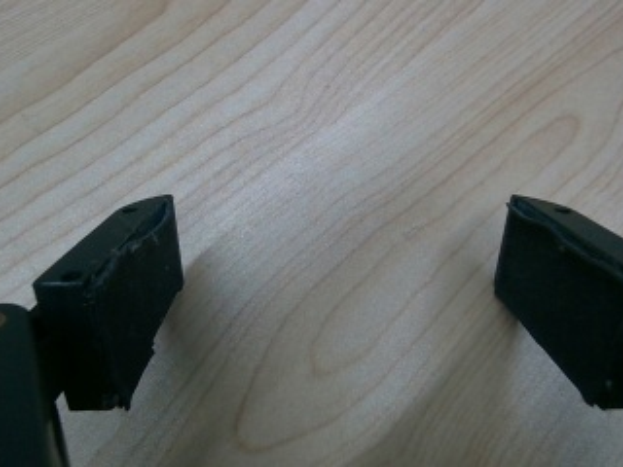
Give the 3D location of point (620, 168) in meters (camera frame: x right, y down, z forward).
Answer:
(0.086, -0.018, 0.117)

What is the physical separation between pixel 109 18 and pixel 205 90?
0.155ft

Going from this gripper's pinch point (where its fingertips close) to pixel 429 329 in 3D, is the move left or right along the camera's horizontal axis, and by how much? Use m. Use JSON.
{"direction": "right", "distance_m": 0.018}

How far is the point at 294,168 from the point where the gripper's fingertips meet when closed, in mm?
25

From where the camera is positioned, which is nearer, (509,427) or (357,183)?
(509,427)

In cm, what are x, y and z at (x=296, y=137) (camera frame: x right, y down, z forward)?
(-0.4, -2.7, 12.0)

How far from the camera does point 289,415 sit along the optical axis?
3.54 inches

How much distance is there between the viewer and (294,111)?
0.12m

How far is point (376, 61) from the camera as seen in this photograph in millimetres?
133

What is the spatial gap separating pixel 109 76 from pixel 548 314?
0.438 ft

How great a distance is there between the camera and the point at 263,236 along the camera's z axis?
107mm

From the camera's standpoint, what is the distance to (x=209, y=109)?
0.12 m

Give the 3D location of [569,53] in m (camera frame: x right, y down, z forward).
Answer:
(0.083, -0.058, 0.135)

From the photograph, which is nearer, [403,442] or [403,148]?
[403,442]

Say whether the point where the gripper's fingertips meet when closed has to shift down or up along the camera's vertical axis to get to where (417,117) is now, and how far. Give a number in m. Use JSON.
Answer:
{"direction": "up", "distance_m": 0.036}

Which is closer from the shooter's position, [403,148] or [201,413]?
[201,413]

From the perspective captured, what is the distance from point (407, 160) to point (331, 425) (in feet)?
0.23

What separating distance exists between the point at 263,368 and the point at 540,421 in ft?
0.20

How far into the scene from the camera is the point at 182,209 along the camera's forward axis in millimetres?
110

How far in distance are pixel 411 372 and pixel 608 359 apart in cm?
4.0

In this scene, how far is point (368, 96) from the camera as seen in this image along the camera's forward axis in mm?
127

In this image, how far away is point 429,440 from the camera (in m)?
0.09

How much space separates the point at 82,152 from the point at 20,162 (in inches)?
0.67

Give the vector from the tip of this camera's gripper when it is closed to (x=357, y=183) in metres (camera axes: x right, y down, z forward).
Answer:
(0.003, -0.015, 0.002)

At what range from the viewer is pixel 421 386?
0.09 metres
